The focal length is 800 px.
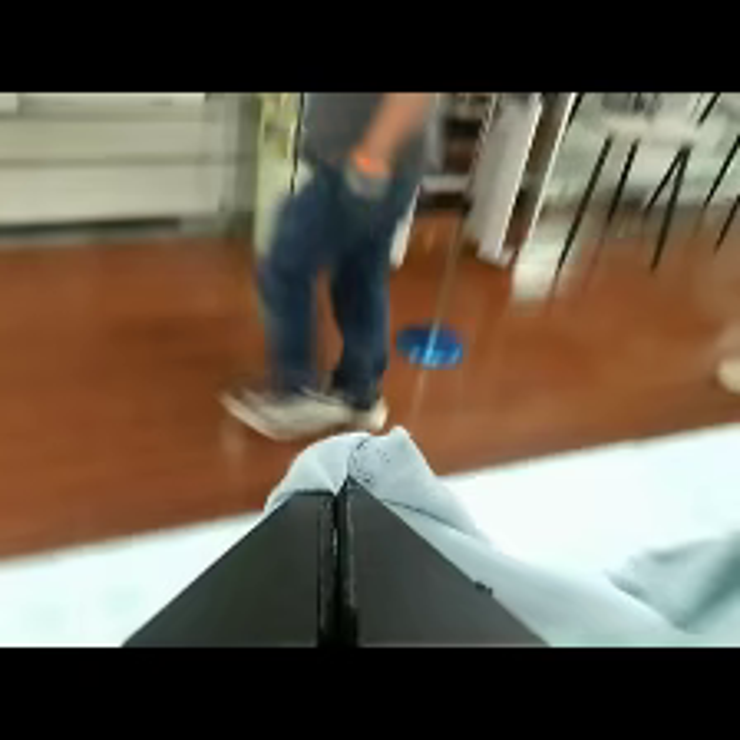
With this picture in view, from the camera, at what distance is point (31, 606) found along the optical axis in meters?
0.85

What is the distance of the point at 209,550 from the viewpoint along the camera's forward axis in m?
0.95

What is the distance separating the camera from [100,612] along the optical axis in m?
0.85

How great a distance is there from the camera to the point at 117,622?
842 millimetres

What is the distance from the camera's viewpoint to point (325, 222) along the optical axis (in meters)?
1.44
